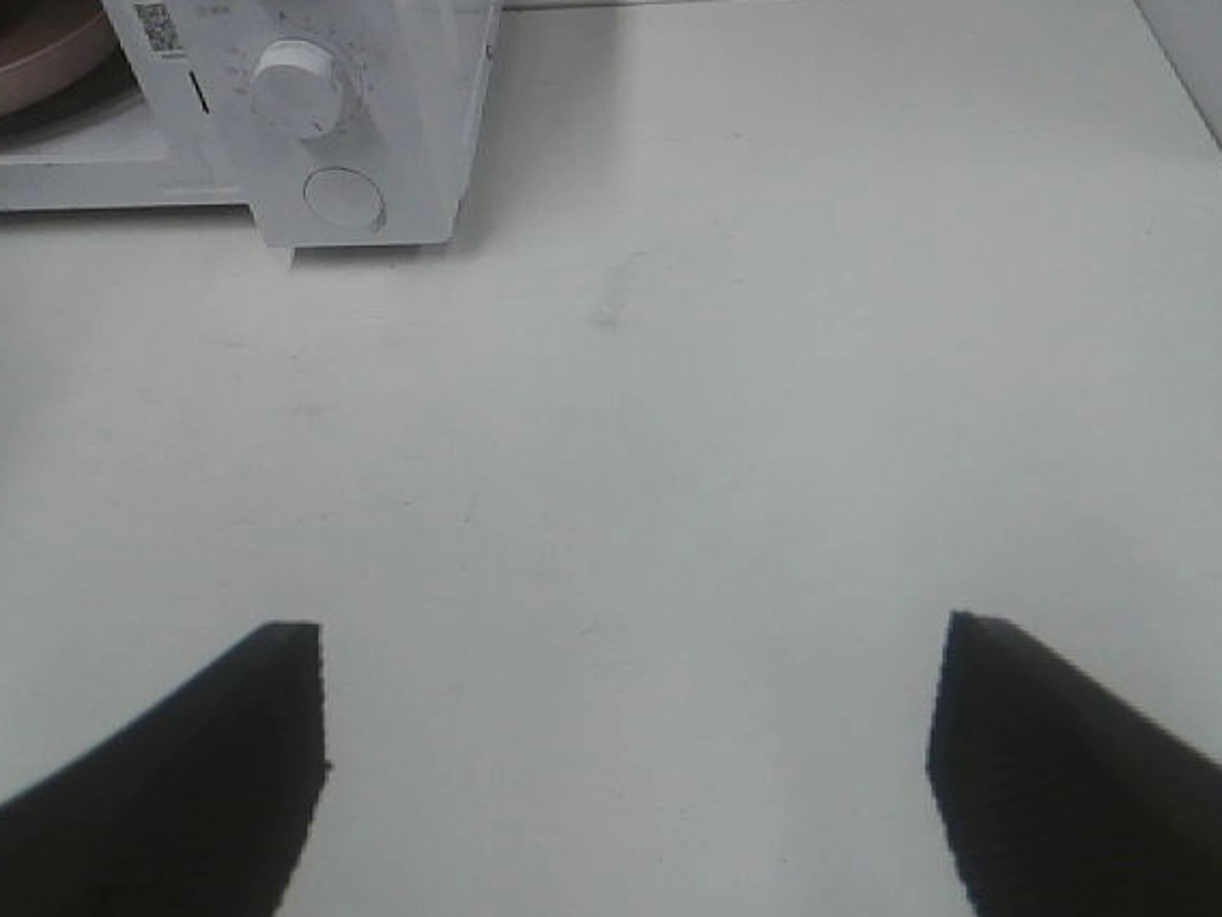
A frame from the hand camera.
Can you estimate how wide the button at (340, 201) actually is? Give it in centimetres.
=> 3.6 centimetres
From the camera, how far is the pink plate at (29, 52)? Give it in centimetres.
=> 56.8 centimetres
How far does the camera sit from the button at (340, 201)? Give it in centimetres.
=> 50.2 centimetres
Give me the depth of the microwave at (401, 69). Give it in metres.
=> 0.449 metres
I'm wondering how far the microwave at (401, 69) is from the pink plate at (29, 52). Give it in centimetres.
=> 25.3 centimetres
